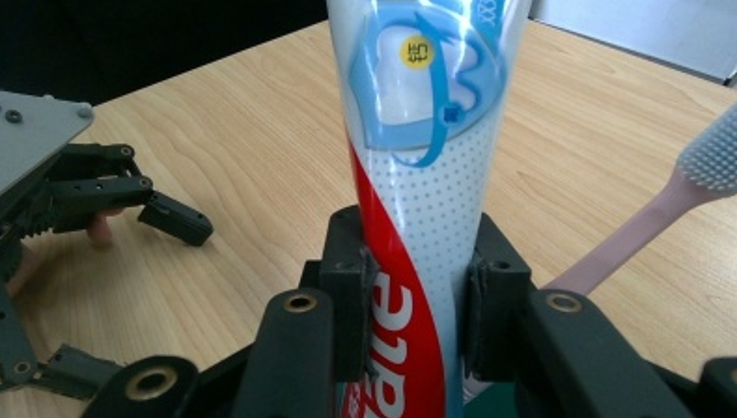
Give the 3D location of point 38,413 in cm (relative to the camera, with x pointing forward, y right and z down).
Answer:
(19.4, -15.9, 9.8)

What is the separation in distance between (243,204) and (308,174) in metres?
0.051

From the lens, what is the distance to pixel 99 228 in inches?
9.62

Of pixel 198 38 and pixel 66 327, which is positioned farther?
pixel 198 38

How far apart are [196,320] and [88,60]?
110.4cm

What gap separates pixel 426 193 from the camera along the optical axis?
6.8cm

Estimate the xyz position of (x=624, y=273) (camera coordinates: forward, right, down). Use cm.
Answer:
(22.3, 14.2, 3.6)

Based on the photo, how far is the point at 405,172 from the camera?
0.221 feet

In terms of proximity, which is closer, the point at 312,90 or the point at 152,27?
the point at 312,90

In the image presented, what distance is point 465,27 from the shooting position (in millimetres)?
62

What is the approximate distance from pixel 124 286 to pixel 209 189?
8.7 centimetres

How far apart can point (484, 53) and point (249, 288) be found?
0.206 m

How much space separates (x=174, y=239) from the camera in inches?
10.43

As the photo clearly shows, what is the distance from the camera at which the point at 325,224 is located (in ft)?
0.866

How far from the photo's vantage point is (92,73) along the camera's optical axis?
105.0 cm

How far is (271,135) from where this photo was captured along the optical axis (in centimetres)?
33.5

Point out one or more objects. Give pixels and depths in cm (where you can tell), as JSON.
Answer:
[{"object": "toothpaste tube", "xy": [415, 178], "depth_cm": 6.7}, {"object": "pink toothbrush", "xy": [667, 206]}]

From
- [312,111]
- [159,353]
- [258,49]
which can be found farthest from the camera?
[258,49]
